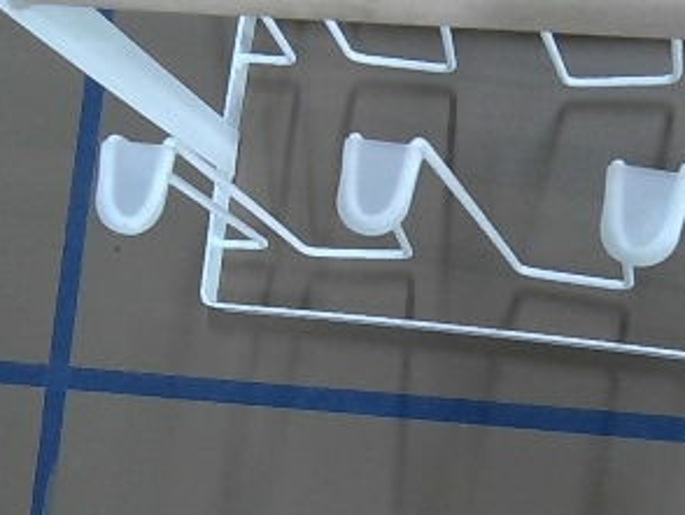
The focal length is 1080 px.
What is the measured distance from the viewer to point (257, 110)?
1.519 ft

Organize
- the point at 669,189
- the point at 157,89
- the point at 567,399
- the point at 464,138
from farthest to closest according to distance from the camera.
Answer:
the point at 464,138 > the point at 567,399 > the point at 157,89 > the point at 669,189

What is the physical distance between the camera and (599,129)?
16.55 inches

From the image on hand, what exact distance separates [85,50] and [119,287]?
15.5cm

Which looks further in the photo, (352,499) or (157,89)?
(352,499)

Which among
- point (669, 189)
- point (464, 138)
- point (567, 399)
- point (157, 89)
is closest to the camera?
point (669, 189)

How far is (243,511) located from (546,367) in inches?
5.35

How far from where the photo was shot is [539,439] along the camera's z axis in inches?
16.03

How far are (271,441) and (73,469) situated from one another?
0.088 m

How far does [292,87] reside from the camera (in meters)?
0.460

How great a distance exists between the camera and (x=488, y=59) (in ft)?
1.439

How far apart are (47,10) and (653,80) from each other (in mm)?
226

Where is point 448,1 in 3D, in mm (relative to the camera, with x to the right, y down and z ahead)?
(26, -62, 265)

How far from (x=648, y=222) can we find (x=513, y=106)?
0.602 feet

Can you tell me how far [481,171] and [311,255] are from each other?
77mm

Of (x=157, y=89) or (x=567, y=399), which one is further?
(x=567, y=399)

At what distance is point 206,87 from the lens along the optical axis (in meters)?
0.472

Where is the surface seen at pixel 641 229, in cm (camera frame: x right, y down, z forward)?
(7.2, -0.7, 25.6)

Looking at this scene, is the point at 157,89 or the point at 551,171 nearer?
the point at 157,89

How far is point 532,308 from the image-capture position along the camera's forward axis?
414 millimetres

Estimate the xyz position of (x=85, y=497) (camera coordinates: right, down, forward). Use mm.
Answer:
(-108, 101, 455)

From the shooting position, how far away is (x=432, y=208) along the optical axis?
0.433m

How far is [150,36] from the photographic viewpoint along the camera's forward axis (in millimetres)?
484
